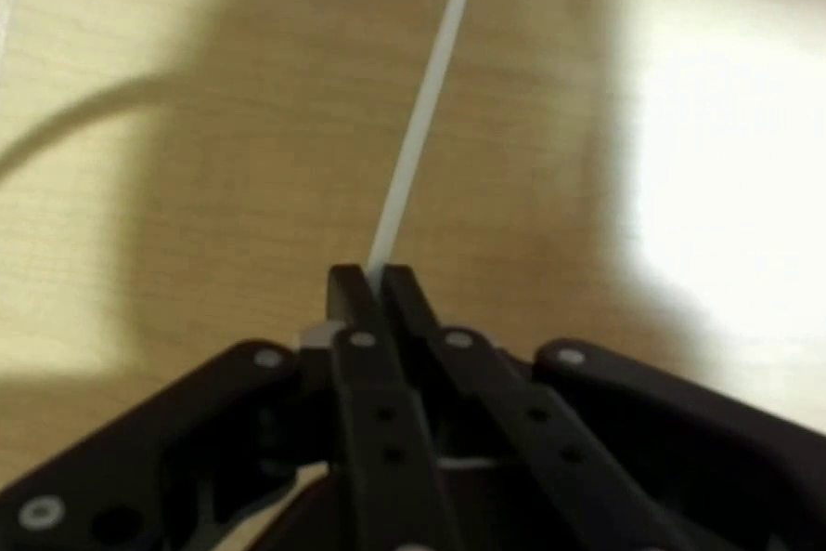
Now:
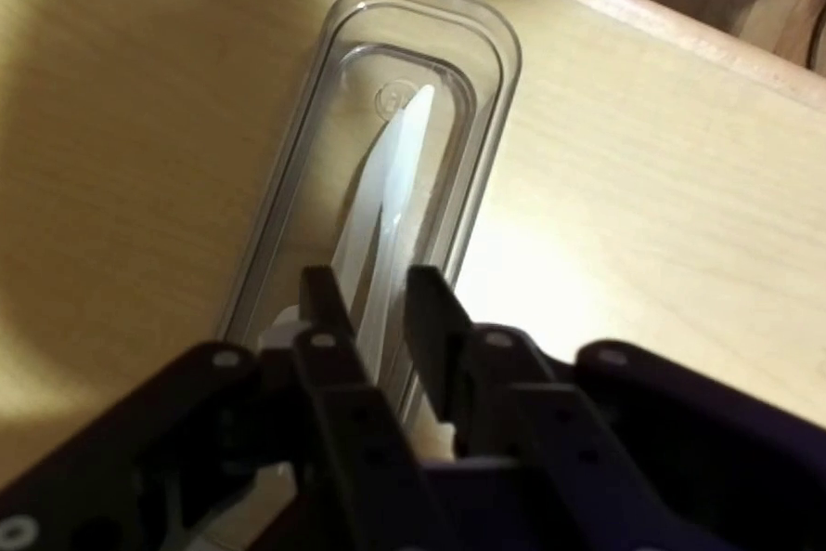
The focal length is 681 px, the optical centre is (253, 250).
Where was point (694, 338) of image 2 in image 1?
out of view
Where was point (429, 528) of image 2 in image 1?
on the gripper
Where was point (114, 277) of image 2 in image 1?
out of view
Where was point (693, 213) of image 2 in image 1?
out of view
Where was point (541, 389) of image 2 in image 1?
on the gripper
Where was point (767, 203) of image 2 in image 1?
out of view
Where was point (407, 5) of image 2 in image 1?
out of view
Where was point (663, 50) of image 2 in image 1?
out of view
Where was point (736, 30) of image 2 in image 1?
out of view
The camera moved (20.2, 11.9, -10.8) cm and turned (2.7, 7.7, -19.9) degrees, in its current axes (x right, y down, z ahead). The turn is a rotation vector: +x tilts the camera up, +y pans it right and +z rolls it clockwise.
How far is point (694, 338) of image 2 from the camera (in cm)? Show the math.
Match in image 1: out of view, so can't triangulate
Depth by eye ≈ 30.0 cm
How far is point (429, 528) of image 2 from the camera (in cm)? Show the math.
Match in image 1: it moves with the camera, so can't triangulate
Depth by eye ≈ 7.4 cm
